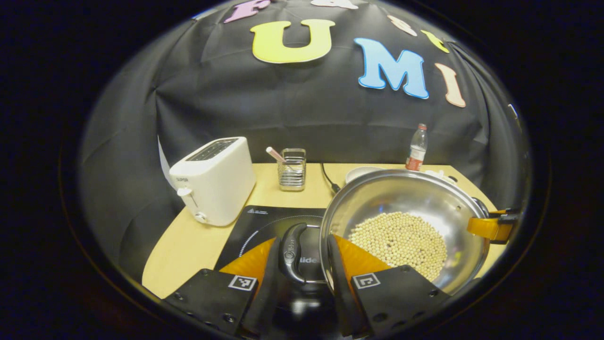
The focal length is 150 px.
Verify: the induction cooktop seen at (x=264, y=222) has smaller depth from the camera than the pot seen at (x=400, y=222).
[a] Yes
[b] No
[b]
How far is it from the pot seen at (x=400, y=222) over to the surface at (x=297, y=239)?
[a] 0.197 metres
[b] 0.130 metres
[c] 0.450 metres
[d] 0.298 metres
[a]
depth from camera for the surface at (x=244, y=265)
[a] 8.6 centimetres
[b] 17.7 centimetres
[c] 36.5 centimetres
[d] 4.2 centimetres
[a]
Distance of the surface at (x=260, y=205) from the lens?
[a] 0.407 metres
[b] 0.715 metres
[a]
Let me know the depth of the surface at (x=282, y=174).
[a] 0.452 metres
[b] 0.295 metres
[a]
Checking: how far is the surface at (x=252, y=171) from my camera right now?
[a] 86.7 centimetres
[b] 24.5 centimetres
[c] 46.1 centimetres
[c]
